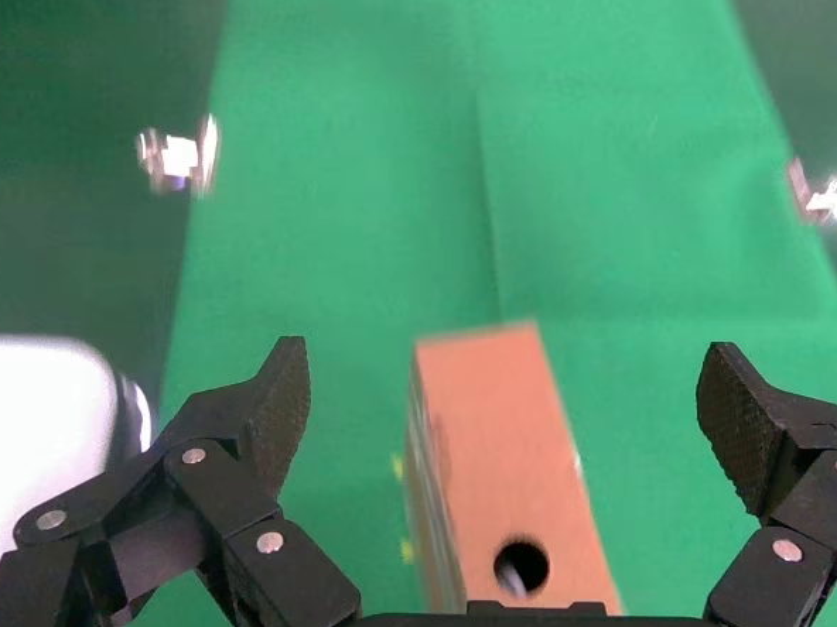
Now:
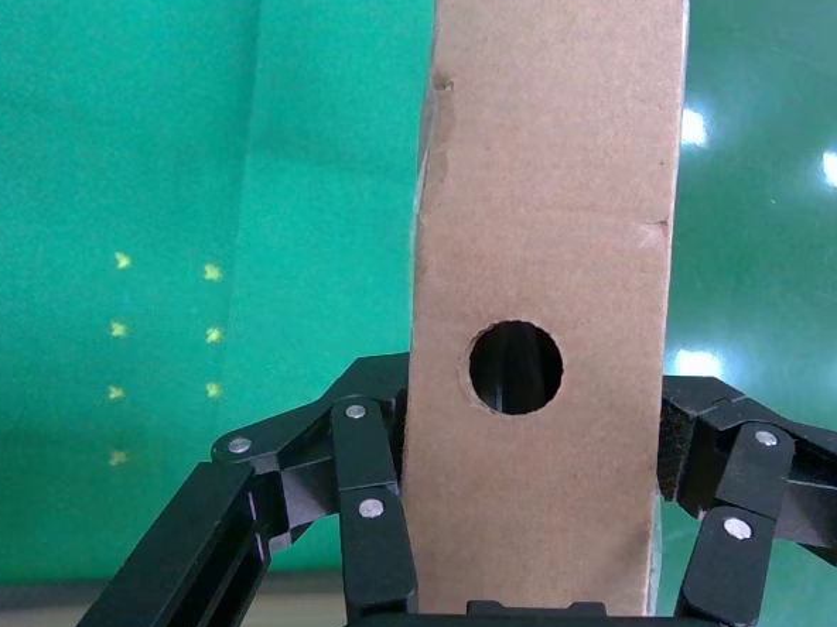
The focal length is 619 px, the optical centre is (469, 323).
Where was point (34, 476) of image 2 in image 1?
out of view
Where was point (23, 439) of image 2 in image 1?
out of view
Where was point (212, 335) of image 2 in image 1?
hidden
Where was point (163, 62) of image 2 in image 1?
[397, 256]
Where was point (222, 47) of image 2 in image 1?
[449, 227]
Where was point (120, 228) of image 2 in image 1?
[385, 434]
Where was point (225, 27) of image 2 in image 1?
[447, 207]
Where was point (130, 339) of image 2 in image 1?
[415, 561]
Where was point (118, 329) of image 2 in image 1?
[400, 551]
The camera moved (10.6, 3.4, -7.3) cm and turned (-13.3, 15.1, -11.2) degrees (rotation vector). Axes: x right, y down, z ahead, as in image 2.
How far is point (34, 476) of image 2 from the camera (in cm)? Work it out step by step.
Same point in image 1: out of view, so can't triangulate
Depth ≈ 47.7 cm
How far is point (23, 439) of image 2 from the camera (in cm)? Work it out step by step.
Same point in image 1: out of view, so can't triangulate
Depth ≈ 47.9 cm
